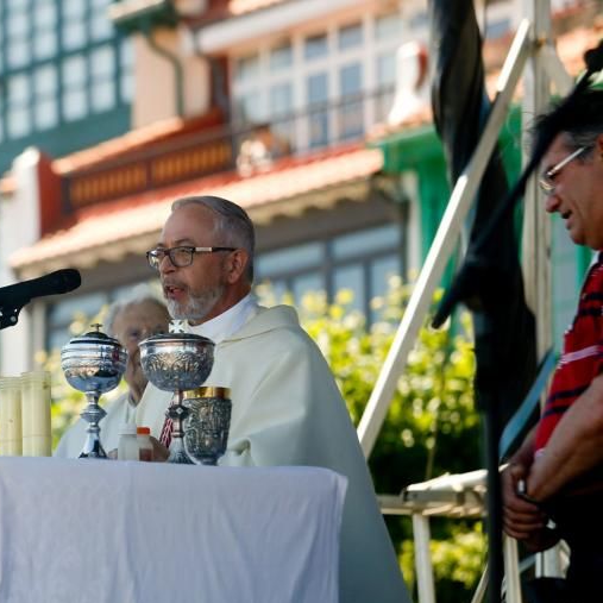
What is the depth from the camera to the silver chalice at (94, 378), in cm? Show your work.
Opposite edges: (93, 328), (93, 458)
Real size parallel to the image plane ≈ 32.1 cm
Size in the image = 458 − 328 = 130 px
Focal length ≈ 4030 px
Depth = focal length × real size / size in the image = 4030 × 32.1 / 130 = 995.1 cm
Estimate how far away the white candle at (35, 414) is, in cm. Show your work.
Opposite edges: (36, 371), (37, 457)
Real size parallel to the image plane ≈ 22.1 cm
Size in the image = √((37 − 36)² + (457 − 371)²) = 86 px
Depth = focal length × real size / size in the image = 4030 × 22.1 / 86 = 1035.6 cm
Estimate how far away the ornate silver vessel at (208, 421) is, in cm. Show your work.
Opposite edges: (207, 386), (207, 465)
Real size parallel to the image plane ≈ 19.2 cm
Size in the image = 465 − 386 = 79 px
Depth = focal length × real size / size in the image = 4030 × 19.2 / 79 = 979.4 cm
